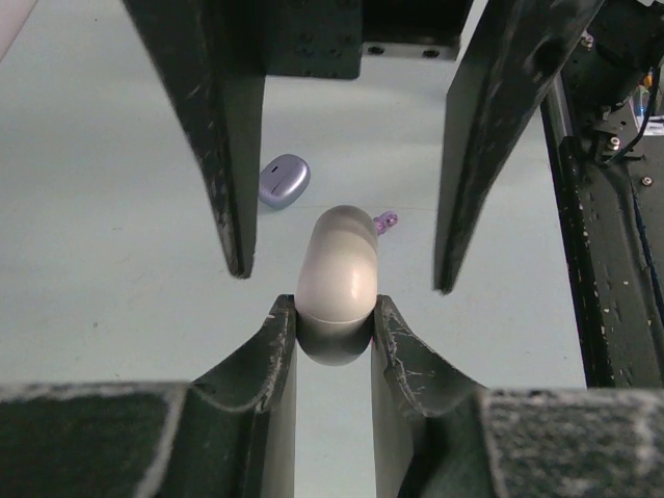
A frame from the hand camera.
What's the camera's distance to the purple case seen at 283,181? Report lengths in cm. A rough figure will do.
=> roughly 47 centimeters
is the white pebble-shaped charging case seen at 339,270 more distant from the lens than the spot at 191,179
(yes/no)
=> no
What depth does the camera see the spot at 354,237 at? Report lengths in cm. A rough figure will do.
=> roughly 14 centimeters
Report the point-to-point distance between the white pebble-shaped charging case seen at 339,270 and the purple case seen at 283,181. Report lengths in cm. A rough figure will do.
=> roughly 35 centimeters
